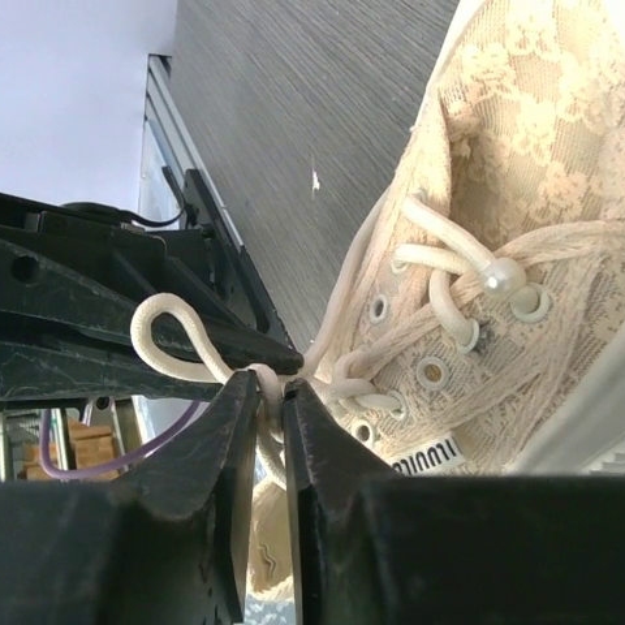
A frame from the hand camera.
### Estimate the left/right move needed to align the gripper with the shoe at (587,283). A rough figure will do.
Something like 6 centimetres to the right.

